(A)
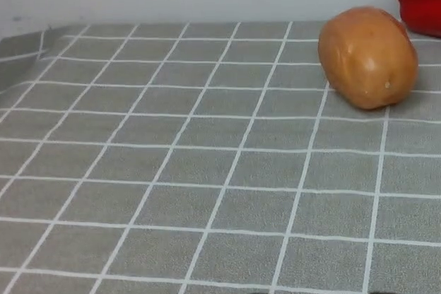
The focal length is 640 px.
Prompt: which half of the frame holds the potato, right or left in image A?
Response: right

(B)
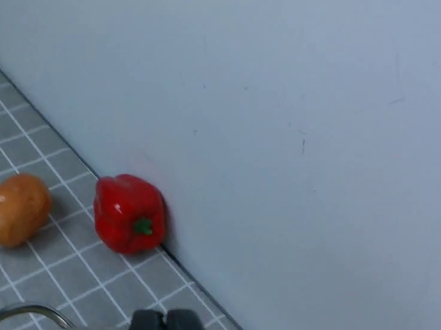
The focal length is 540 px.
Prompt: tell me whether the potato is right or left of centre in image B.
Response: left

